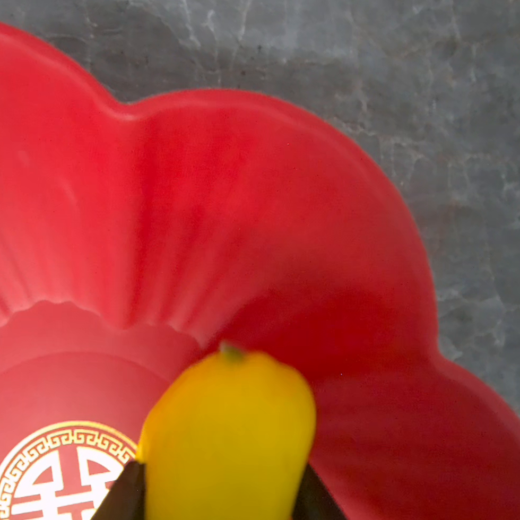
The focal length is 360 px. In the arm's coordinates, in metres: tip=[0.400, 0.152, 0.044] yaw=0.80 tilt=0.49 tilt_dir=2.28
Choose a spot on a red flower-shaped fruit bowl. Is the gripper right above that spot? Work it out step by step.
Red flower-shaped fruit bowl: at (2, 243)
Where the gripper would land: (223, 474)
Gap right in the picture ≈ -0.064 m
Gap up in the picture ≈ 0.058 m
Picture right, in the arm's axes = (cos(yaw), sin(yaw)) = (cos(0.80), sin(0.80)) = (0.697, 0.717)
Picture up, in the arm's axes = (-sin(yaw), cos(yaw)) = (-0.717, 0.697)
Move = gap right × picture right + gap up × picture up = -0.064 × (0.697, 0.717) + 0.058 × (-0.717, 0.697) = (-0.086, -0.005) m
New position = tip + move = (0.400, 0.152) + (-0.086, -0.005) = (0.314, 0.147) m
Distance to move = √((-0.086)² + (-0.005)²) = 0.086 m
Lined up (within 0.02 m)? 0.086 ≥ 0.02, so no
